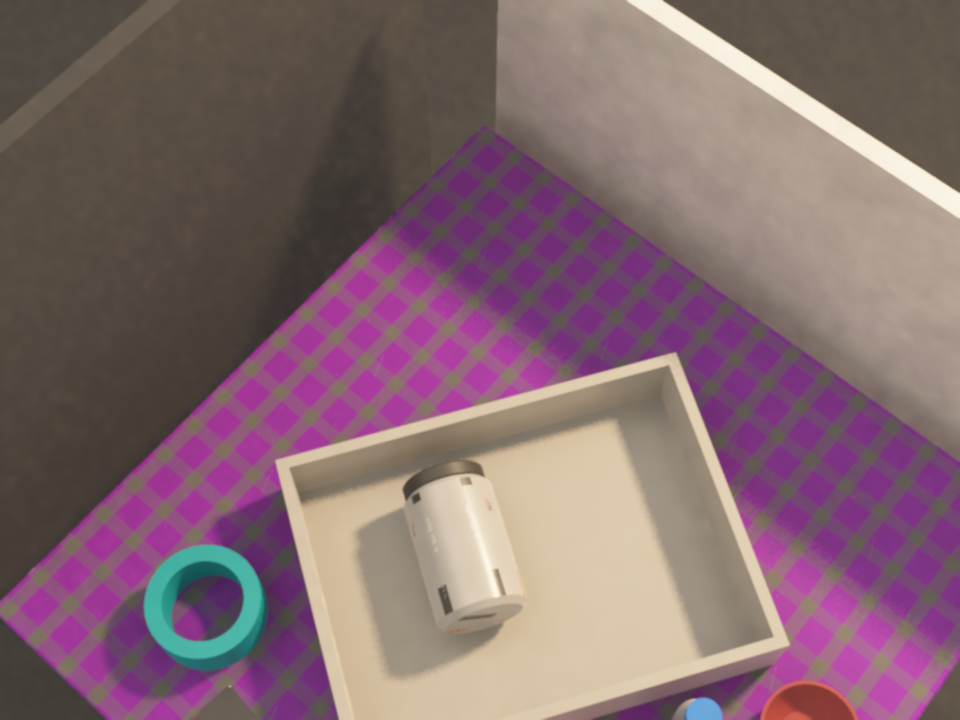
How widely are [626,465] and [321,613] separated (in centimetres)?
34.2

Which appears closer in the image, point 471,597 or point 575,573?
point 471,597

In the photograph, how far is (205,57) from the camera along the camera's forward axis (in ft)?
4.05

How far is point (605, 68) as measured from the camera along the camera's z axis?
1.39 meters

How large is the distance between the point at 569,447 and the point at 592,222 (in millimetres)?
264

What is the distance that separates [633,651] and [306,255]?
62.1cm

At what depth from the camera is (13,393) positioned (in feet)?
4.34

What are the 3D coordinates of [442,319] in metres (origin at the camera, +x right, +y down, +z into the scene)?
(-0.039, -0.042, 1.469)

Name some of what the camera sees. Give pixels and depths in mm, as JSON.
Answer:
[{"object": "jar", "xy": [462, 547], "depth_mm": 1272}]

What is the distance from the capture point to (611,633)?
1.33 metres

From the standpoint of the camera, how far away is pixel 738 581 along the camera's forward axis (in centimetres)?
132.2

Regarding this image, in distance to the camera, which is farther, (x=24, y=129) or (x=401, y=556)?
(x=401, y=556)

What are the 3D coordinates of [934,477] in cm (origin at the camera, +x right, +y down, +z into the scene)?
(45.2, 11.7, 139.5)

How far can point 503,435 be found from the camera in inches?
55.34

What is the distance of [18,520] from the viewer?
1484 millimetres

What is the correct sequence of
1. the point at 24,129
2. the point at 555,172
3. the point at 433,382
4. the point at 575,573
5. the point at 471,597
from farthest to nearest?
the point at 555,172 > the point at 433,382 > the point at 575,573 > the point at 471,597 > the point at 24,129

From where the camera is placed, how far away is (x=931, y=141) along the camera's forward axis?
8.597 ft

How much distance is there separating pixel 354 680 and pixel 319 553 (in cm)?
12.8
